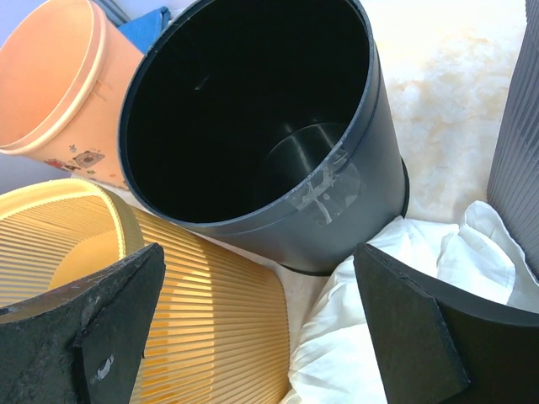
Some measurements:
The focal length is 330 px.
| gripper approach distance the container at <272, 156> | 288 mm |
| the container at <272, 156> offset from gripper (L/R) | right 9 mm |
